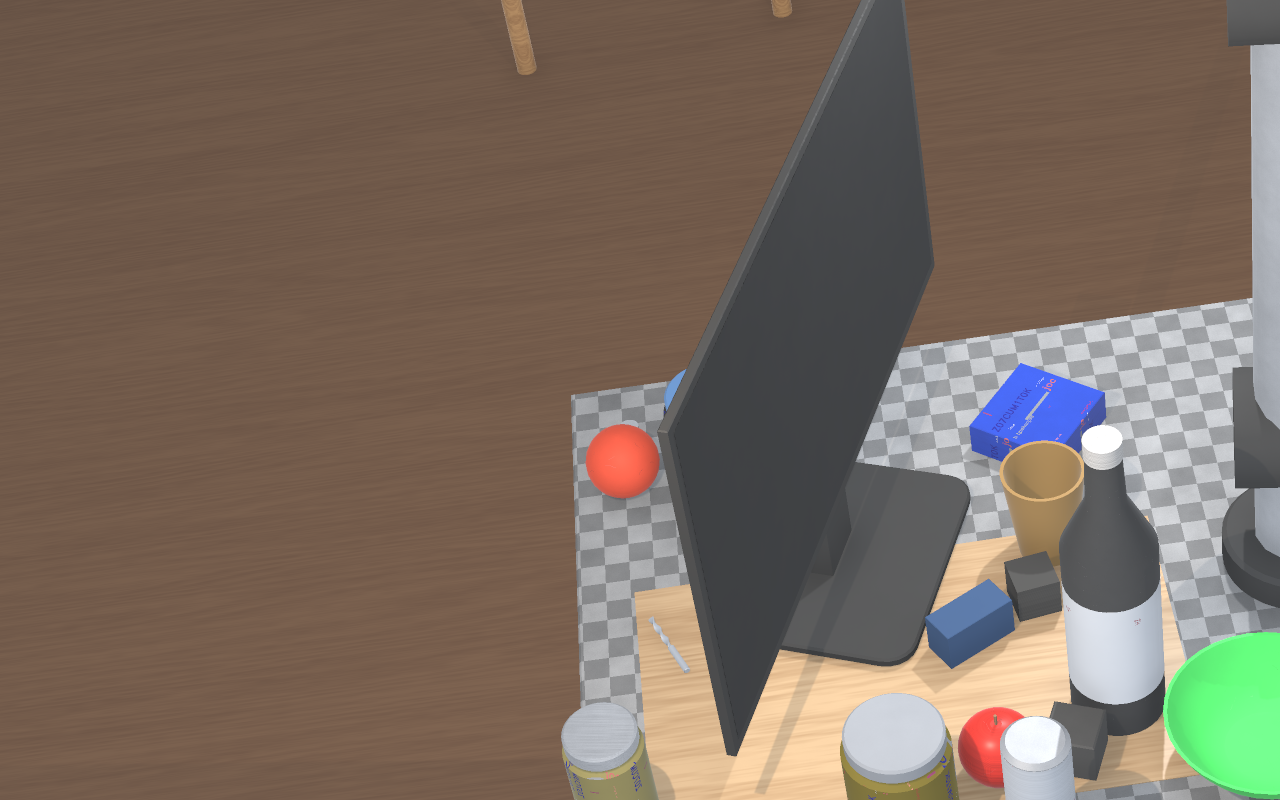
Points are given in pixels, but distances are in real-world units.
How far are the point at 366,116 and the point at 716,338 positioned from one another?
6.962 feet

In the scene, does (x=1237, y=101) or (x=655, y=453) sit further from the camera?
(x=1237, y=101)

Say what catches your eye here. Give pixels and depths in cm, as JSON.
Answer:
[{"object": "box", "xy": [1036, 413], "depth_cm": 249.9}, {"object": "cube", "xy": [1033, 586], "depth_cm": 234.8}]

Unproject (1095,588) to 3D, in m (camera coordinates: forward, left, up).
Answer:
(2.151, -0.347, -0.144)

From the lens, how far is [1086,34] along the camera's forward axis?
3943 mm

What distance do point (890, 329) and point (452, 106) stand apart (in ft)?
5.595

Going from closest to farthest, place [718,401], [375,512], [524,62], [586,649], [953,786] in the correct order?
[718,401] → [953,786] → [586,649] → [375,512] → [524,62]

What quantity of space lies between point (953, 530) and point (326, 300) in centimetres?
153.3

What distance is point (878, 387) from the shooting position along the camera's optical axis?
244.8 cm

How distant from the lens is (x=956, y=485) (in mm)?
2482

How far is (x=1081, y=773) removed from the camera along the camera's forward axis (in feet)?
7.343

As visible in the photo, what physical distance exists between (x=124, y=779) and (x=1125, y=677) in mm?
1424

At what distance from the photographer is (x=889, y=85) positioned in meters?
2.359

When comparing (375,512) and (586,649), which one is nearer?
(586,649)

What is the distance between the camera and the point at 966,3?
4.037 m

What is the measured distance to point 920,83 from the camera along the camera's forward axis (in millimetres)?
3922

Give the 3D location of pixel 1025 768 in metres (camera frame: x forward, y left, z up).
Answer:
(2.097, -0.287, -0.274)

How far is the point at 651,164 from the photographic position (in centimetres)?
388.8
